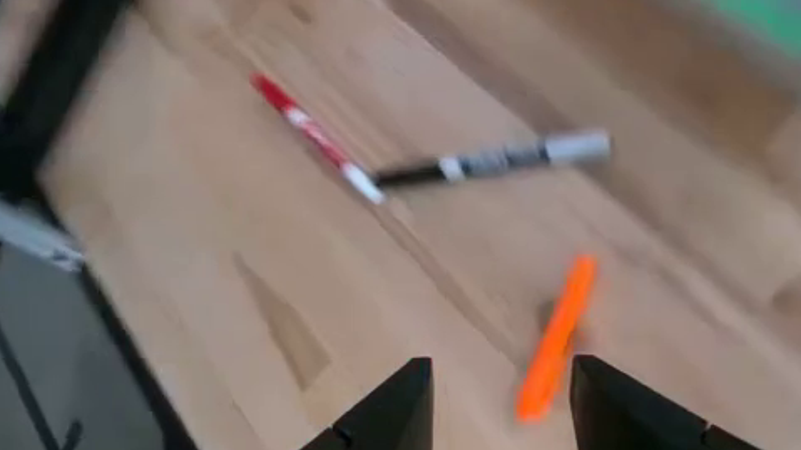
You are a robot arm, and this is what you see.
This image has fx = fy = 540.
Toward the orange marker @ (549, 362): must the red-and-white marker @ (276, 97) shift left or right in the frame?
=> right
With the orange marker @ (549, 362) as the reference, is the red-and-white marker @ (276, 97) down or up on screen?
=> up
